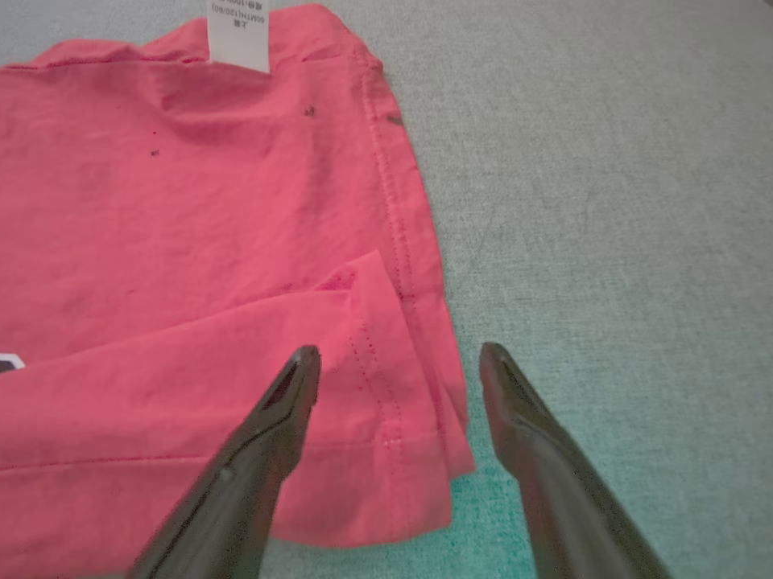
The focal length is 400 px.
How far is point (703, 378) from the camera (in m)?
0.143
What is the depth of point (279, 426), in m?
0.079
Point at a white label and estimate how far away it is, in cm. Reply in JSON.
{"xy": [239, 33], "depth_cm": 16.8}
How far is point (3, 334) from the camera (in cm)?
13.3
